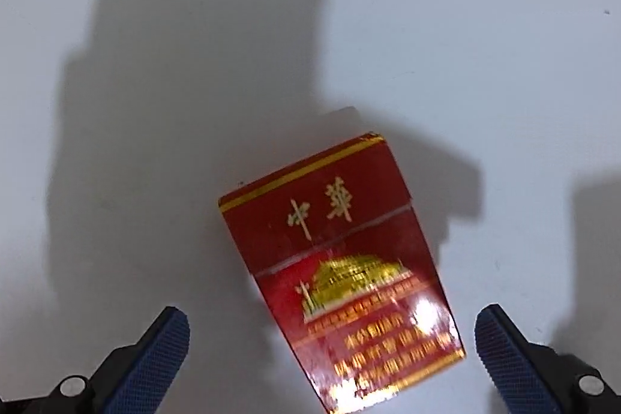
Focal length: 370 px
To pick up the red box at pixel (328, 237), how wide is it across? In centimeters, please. 5.4
